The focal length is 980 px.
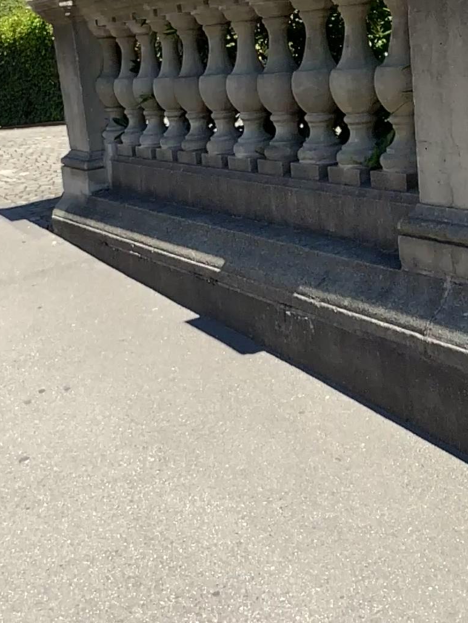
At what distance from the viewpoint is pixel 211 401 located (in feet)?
10.7

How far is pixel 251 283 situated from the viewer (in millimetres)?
3668

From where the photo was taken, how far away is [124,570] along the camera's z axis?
242cm

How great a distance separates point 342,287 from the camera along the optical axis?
3188 millimetres

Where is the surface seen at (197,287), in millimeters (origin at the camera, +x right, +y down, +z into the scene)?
(-156, -100, 4135)

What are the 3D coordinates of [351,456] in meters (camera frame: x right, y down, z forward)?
(0.34, 0.41, 2.84)

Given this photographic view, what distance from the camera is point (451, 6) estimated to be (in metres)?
2.62

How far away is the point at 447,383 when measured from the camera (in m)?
2.78

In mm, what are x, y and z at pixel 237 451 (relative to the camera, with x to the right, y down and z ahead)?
(12, 413, 2932)

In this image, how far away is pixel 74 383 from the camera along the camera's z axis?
3503mm

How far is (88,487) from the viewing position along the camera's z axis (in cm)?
280

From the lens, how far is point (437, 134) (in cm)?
277
